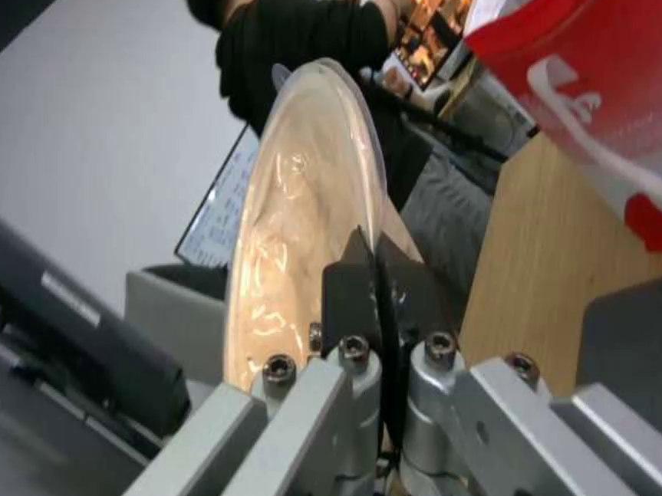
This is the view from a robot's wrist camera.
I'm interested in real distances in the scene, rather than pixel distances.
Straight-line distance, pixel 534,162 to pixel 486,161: 70 centimetres.
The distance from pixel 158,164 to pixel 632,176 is 281 centimetres.
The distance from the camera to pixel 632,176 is 33 centimetres.
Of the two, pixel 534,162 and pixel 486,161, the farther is pixel 486,161.
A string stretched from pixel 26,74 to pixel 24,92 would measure 11 centimetres.
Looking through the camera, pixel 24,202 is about 247 centimetres away.
